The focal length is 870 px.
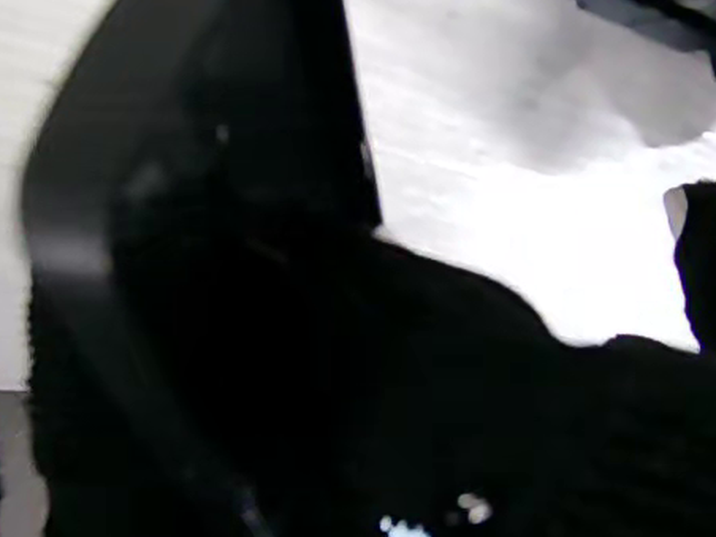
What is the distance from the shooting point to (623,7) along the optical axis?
99 mm

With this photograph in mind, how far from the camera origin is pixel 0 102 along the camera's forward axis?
133mm

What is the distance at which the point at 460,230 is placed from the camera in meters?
0.217

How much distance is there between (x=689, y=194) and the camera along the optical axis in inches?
6.96

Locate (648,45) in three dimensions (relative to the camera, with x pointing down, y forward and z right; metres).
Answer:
(-0.033, 0.132, 0.043)

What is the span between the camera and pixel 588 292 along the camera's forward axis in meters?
0.302

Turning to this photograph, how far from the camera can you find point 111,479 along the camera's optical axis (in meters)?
0.075

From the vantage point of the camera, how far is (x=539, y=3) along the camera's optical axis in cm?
11.8

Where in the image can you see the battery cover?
[206,125]

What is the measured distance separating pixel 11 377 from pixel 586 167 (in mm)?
287

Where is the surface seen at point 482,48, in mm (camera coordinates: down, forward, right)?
(-32, 130, 18)

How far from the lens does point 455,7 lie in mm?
117

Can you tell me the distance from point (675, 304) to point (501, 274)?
10.3 centimetres

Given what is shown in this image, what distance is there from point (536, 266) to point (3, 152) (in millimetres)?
159
